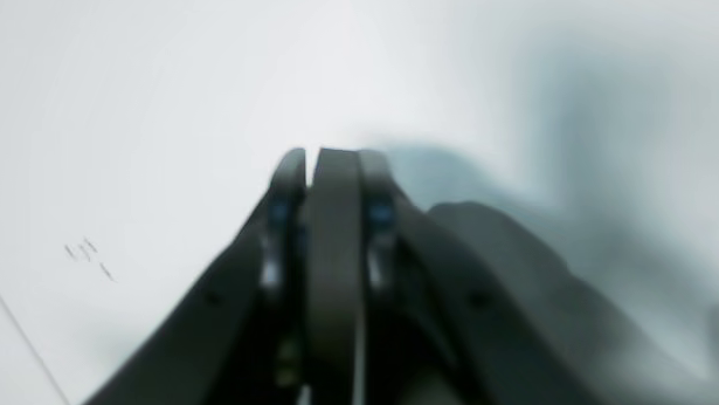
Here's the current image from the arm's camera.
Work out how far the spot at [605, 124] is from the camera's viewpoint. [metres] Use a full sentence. The spot at [605, 124] appears at a camera distance of 0.136 m.
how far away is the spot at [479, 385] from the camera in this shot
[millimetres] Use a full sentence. From the viewpoint of this photo, the spot at [479, 385] is 70 mm away.
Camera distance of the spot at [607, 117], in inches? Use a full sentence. The distance between the lens and the spot at [607, 117] is 5.3 in.
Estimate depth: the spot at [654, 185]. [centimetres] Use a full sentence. From the lens, the spot at [654, 185] is about 13.2 cm away.
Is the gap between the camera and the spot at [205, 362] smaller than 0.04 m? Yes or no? no
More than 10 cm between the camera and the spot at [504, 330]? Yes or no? no
